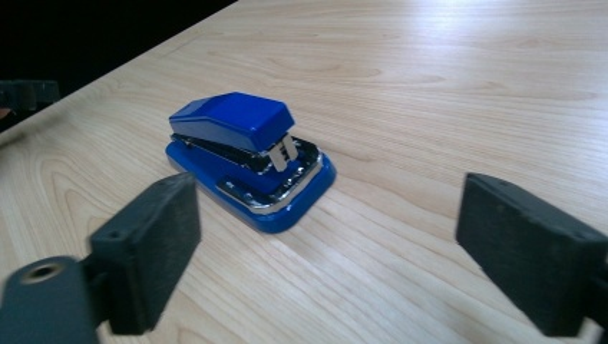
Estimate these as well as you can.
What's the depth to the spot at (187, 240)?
86 millimetres
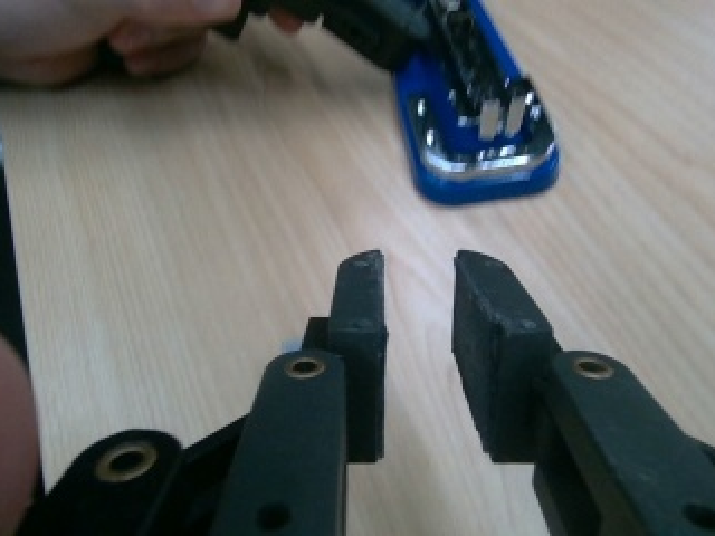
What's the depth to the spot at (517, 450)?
77 millimetres
